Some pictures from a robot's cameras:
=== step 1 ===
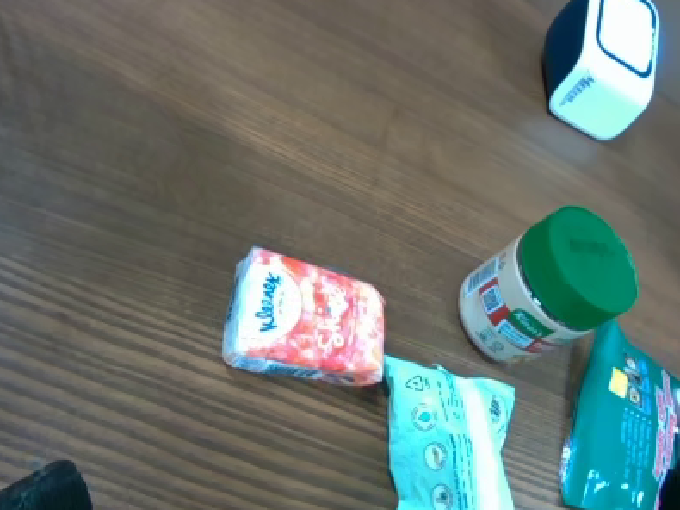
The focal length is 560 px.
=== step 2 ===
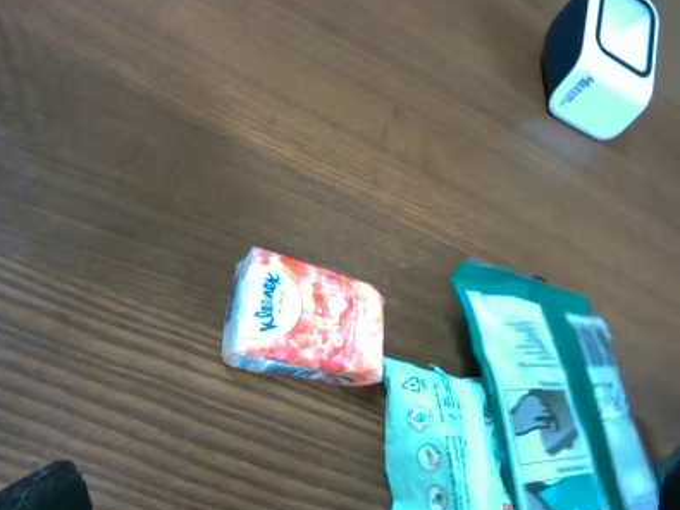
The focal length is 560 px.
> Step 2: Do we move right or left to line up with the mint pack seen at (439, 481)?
right
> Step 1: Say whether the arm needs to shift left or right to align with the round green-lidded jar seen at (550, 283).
right
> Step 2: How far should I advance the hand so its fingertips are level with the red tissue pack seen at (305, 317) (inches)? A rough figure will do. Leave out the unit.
6
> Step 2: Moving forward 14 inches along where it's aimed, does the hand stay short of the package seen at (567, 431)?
no
